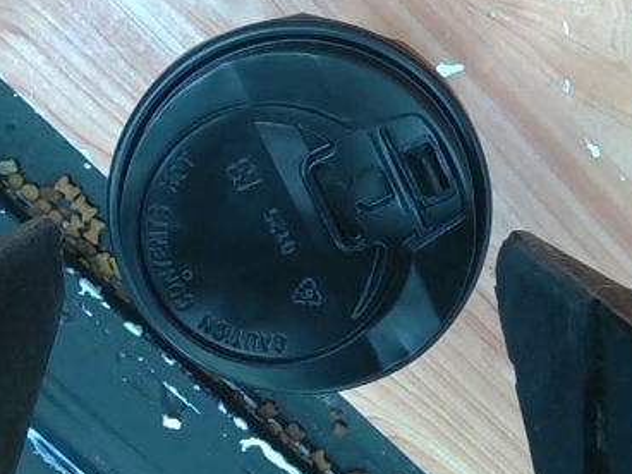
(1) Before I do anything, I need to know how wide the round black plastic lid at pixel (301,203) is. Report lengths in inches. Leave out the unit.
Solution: 3
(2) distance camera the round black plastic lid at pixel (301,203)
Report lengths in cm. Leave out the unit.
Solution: 16
